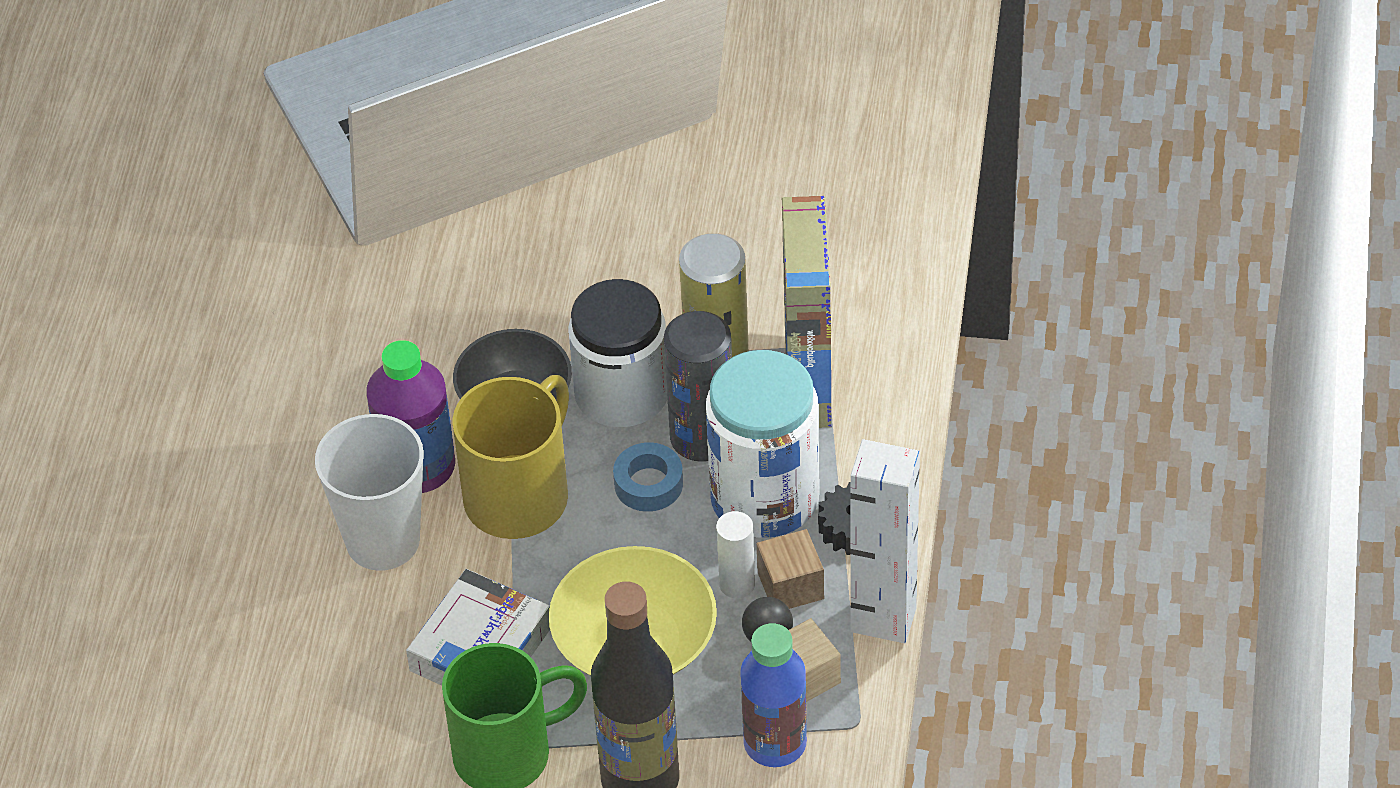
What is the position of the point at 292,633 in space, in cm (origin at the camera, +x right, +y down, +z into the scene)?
(-32.0, 18.8, 297.2)

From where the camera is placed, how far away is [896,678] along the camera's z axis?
2926mm

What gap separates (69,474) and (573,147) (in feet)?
1.688

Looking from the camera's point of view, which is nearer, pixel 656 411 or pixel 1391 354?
pixel 656 411

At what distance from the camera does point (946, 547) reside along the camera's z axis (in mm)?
3953

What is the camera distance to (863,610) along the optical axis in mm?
2924

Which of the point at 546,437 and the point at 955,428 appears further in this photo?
the point at 955,428

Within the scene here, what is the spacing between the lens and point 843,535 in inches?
117.67

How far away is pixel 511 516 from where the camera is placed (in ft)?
9.831

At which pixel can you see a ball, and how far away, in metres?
[765,615], 2.917 metres

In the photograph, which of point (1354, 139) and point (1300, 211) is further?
point (1300, 211)

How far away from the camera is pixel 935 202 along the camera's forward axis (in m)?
3.233

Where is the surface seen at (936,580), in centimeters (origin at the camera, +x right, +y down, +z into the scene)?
(24.5, 19.3, 392.7)

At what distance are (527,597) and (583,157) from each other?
1.573ft

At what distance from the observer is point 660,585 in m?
2.969

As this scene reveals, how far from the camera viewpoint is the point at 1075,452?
4.026 m

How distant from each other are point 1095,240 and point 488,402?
1.360m

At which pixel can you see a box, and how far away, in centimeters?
(476,624), 293.2 centimeters

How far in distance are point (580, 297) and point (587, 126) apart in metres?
0.234
